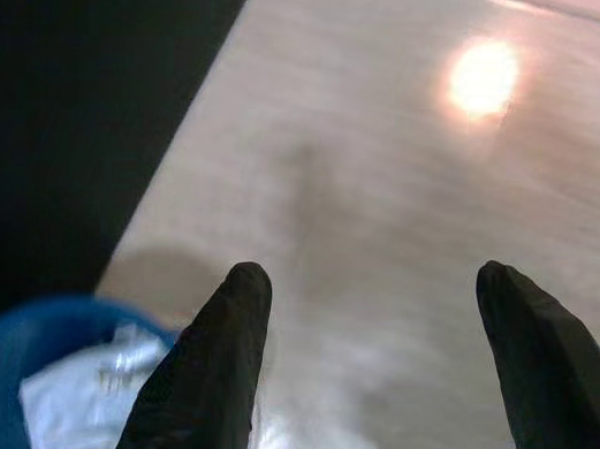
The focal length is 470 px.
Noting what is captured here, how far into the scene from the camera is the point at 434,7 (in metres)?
0.855

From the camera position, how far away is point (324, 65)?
0.847 m

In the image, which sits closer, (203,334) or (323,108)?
(203,334)

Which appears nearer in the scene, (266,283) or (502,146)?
(266,283)

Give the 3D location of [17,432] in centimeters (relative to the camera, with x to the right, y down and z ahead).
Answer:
(-32.0, 23.7, 54.0)

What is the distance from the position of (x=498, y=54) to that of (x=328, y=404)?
642 mm

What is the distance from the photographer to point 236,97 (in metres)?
0.844

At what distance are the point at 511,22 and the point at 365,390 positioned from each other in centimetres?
67.6

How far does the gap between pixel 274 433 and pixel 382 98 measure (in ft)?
1.845

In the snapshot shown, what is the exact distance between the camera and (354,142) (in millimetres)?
786

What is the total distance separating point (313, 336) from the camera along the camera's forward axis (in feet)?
2.175

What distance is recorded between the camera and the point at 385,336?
2.131 ft

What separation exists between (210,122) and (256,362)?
0.779m

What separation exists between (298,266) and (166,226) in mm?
228

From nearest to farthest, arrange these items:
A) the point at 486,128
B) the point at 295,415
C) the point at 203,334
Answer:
the point at 203,334 → the point at 295,415 → the point at 486,128

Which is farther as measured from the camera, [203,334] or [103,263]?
[103,263]

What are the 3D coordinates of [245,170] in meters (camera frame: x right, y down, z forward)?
(-0.089, -0.088, 0.785)

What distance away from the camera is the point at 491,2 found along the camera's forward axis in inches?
32.89

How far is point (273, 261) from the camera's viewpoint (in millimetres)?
713

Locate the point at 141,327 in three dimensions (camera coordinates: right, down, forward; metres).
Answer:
(-0.169, 0.110, 0.504)

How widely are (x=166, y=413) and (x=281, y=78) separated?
0.834 m

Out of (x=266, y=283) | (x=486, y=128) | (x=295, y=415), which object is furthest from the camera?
(x=486, y=128)

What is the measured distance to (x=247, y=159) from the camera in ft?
2.607
